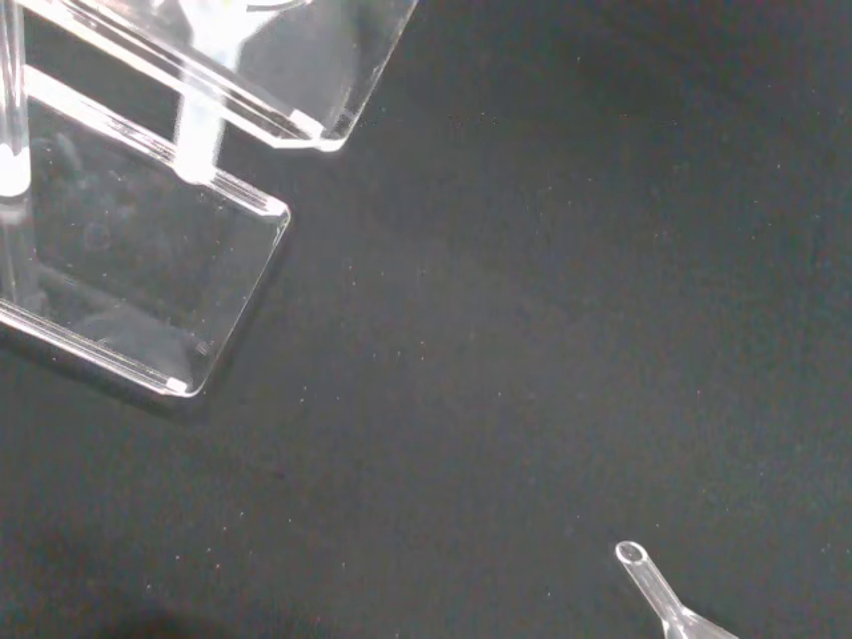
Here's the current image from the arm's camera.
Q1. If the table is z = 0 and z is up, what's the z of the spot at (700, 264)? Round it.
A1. ~0 centimetres

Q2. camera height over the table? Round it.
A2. ~31 centimetres

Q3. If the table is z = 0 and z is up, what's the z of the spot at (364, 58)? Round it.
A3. ~17 centimetres

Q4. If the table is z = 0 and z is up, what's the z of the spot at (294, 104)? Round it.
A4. ~17 centimetres

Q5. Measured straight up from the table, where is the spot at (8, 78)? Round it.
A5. ~6 centimetres

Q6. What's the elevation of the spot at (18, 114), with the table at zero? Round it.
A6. ~4 centimetres

